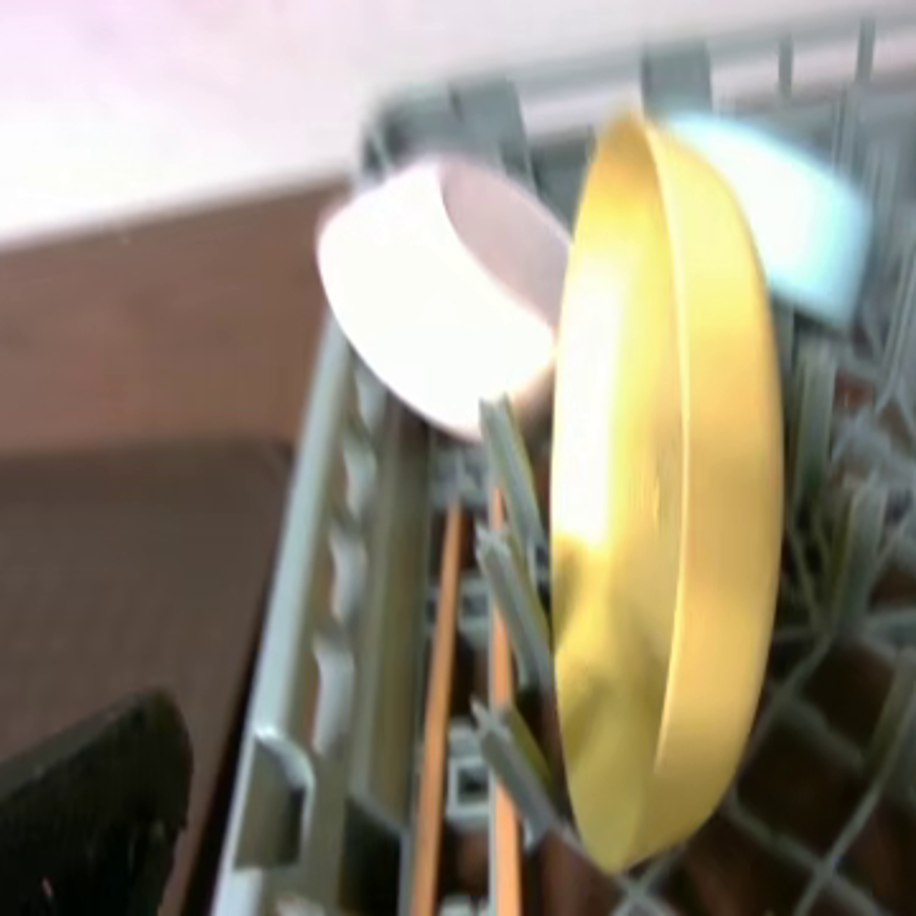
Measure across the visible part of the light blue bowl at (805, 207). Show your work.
Actual size ≈ 8.1 cm
Edges: (739, 122), (856, 303)
Size in pixels = √((856 − 739)² + (303 − 122)²) = 216 px
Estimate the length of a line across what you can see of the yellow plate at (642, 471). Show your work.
Actual size ≈ 13.9 cm
Edges: (667, 136), (667, 846)
Size in pixels = 846 − 136 = 710 px
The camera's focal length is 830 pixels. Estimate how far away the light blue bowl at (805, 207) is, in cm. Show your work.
Depth = focal length × actual size / size in pixels = 830 × 8.1 / 216 = 31.1 cm
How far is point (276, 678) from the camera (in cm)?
20.8
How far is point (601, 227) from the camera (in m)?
0.254
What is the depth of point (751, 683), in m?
0.139
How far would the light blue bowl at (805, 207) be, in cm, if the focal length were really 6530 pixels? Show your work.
Depth = focal length × actual size / size in pixels = 6530 × 8.1 / 216 = 244.9 cm
